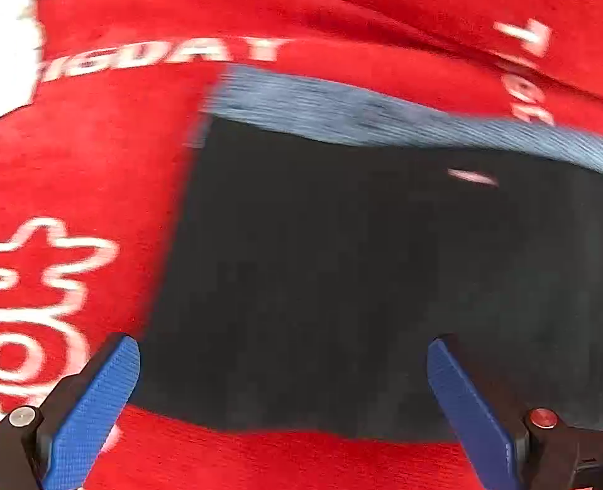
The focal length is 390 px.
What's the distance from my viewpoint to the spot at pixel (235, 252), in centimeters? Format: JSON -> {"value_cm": 19.5}
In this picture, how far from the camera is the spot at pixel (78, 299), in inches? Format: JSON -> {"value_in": 7.5}
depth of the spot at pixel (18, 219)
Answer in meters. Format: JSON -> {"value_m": 0.198}
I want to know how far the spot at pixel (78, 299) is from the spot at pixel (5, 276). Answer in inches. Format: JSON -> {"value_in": 2.2}
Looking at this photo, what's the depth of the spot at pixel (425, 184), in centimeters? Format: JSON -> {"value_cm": 20.5}
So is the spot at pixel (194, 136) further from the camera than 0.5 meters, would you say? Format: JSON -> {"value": false}
